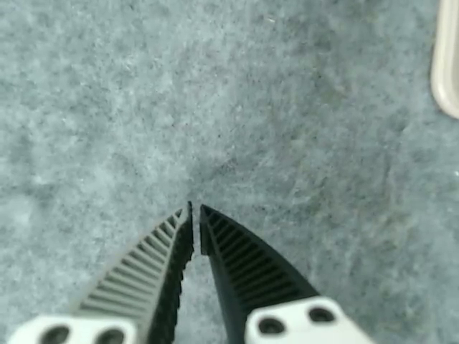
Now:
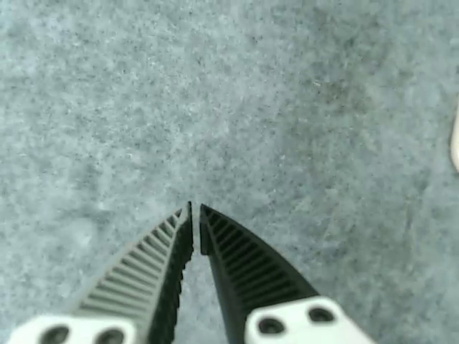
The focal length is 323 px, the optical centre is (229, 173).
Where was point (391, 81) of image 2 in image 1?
[358, 10]
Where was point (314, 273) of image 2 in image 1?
[287, 232]
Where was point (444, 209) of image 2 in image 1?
[427, 151]
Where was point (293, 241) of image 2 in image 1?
[262, 199]
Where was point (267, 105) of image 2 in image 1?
[219, 51]
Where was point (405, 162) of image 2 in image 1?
[380, 102]
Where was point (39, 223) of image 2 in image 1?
out of view
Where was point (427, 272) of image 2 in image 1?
[412, 221]
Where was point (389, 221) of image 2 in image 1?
[366, 169]
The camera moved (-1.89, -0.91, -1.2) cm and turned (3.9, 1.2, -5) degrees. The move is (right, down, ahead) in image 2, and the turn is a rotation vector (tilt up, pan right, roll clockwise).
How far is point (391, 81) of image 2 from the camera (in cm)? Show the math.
Match in image 1: (358, 10)
Lens distortion: small
Without the rotation = (358, 10) rotated by (-3.9, -1.2, 5) degrees = (359, 49)
Disparity in x = 359 - 391 = -32 px
Pixels from centre = 359 - 229 = 130 px
Depth = (focal length * move right - pixels from centre * move ahead) / disparity = (323 * (-1.89) - 130 * (-1.2)) / (-32) = (-610.47 - (-156)) / (-32) = -454.47 / (-32) = 14.2 cm
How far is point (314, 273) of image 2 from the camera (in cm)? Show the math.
Match in image 1: (287, 232)
Lens distortion: small
Without the rotation = (287, 232) rotated by (-3.9, -1.2, 5) degrees = (275, 259)
Disparity in x = 275 - 314 = -39 px
Pixels from centre = 275 - 229 = 46 px
Depth = (focal length * move right - pixels from centre * move ahead) / disparity = (323 * (-1.89) - 46 * (-1.2)) / (-39) = (-610.47 - (-55.2)) / (-39) = -555.27 / (-39) = 14.2 cm
